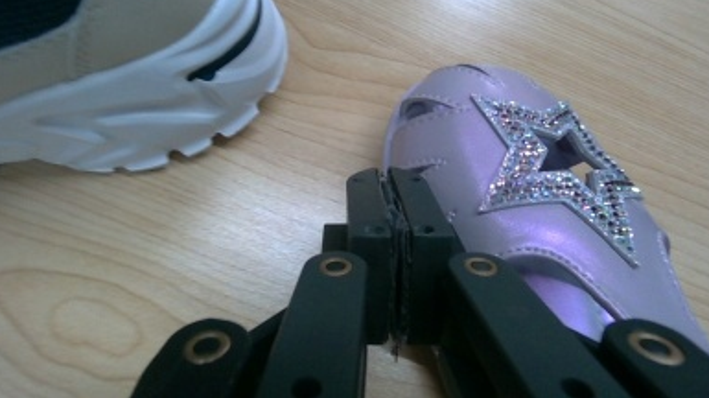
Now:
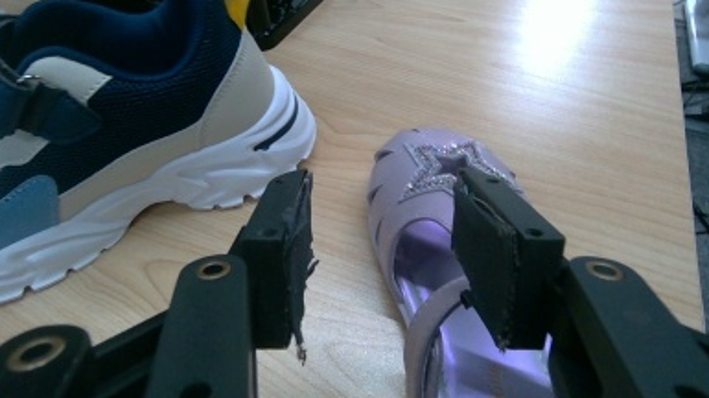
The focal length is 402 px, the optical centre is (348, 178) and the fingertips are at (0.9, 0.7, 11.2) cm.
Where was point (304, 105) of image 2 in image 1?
[269, 1]
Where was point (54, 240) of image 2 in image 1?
out of view
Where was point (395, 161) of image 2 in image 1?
[454, 125]
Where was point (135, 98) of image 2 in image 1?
out of view
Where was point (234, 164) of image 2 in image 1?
[152, 105]
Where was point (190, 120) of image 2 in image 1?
[49, 21]
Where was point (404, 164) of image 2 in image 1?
[476, 137]
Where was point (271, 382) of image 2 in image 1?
out of view
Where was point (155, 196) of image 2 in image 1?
out of view
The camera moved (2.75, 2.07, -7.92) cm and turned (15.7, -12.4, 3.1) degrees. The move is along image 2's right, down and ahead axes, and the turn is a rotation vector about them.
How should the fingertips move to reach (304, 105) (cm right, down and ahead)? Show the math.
In image 1: (269, 1)
Lens distortion: small
Without the rotation = (269, 1) rotated by (-15.7, 12.4, -3.1) degrees = (354, 125)
Shift in x = 354 - 304 = 50 px
Pixels from centre = 354 - 348 = 6 px
Depth = (focal length · move right - pixels from centre · move ahead) / shift = (402 · 2.75 - 6 · (-7.92)) / 50 = (1105.5 - (-47.52)) / 50 = 1153.02 / 50 = 23.1 cm
Right of the camera = (x - centre x) · depth / focal length = (304 - 348) · 23.1 / 402 = -2.5 cm
Down from the camera = (y - centre y) · depth / focal length = (105 - 178) · 23.1 / 402 = -4.2 cm
Offset = (right, down, depth) - fingertips = (-2.5, -4.2, 23.1) - (0.9, 0.7, 11.2) = (-3.4, -4.9, 11.9) cm
Would the fingertips close on that exact spot? no
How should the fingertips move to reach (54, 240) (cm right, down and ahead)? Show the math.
In image 1: out of view, so can't triangulate
Depth by eye ≈ 18.1 cm
Right of the camera ≈ -13.4 cm
Down from the camera ≈ 2.8 cm
Offset = (right, down, depth) - fingertips = (-13.4, 2.8, 18.1) - (0.9, 0.7, 11.2) = (-14.3, 2.1, 6.9) cm
Would the fingertips close on that exact spot? no
